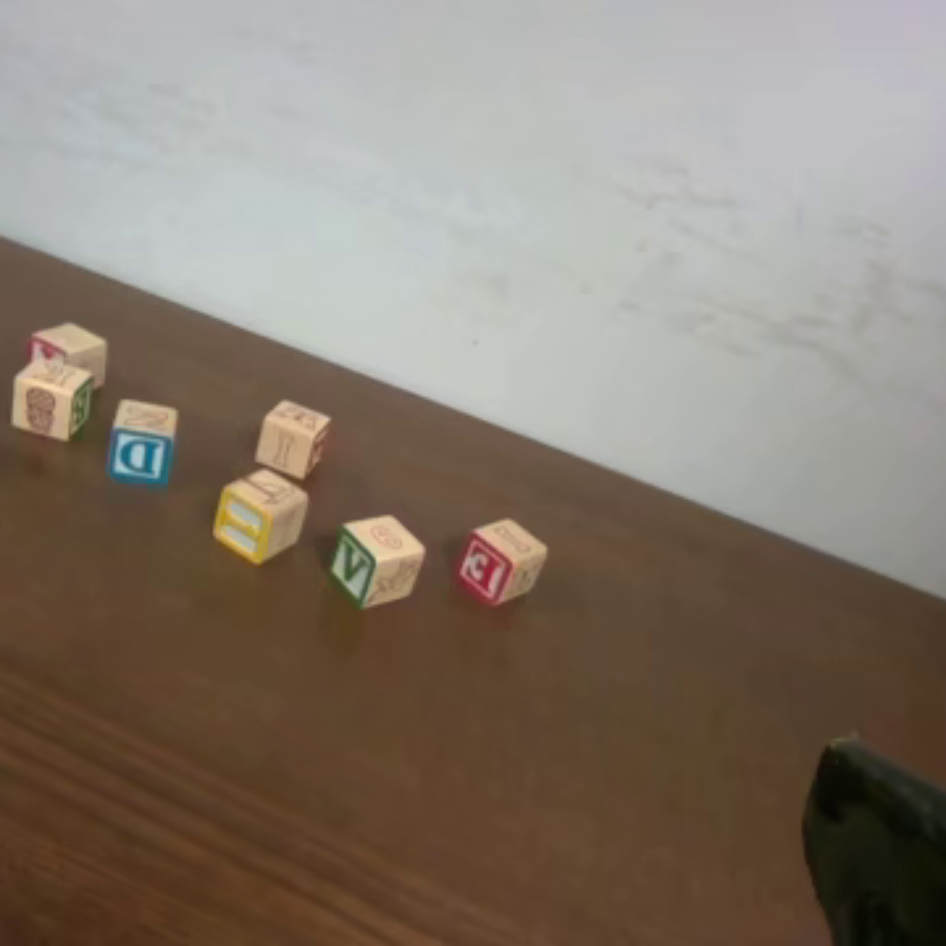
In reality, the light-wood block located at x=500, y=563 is 3.9 cm wide.
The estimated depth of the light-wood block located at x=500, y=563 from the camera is 42.4 cm.
